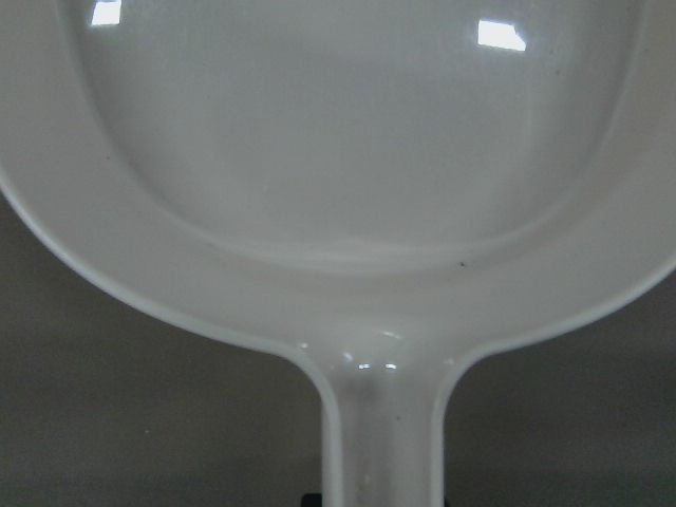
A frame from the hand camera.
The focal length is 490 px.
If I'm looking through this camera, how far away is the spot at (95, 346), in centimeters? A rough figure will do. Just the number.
20
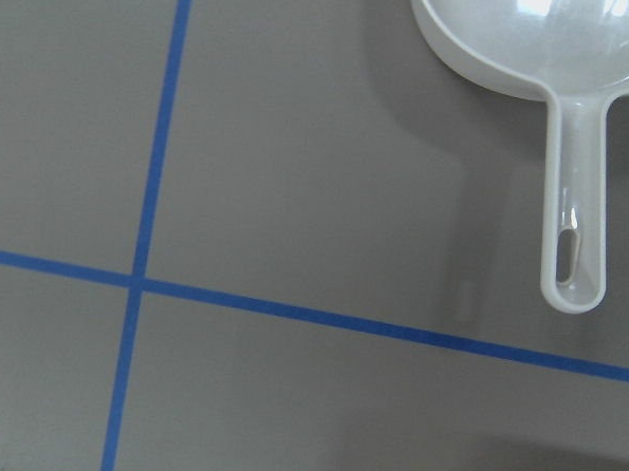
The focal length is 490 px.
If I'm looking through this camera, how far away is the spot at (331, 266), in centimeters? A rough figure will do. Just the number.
37
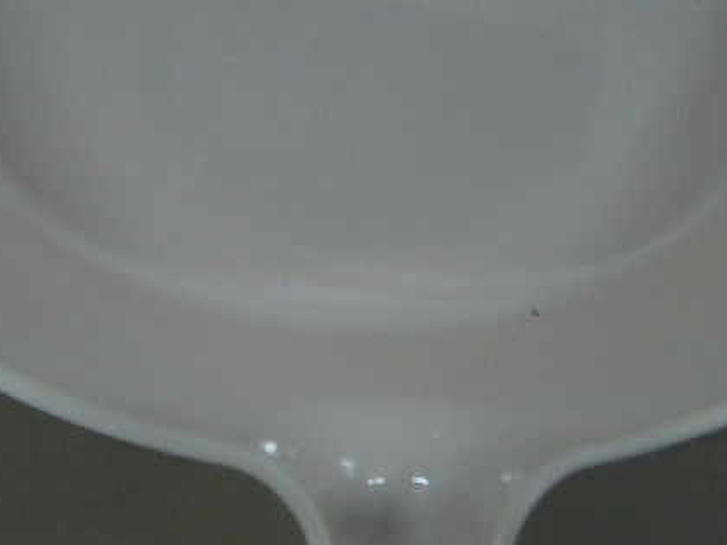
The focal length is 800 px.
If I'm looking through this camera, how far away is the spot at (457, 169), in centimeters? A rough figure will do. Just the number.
18
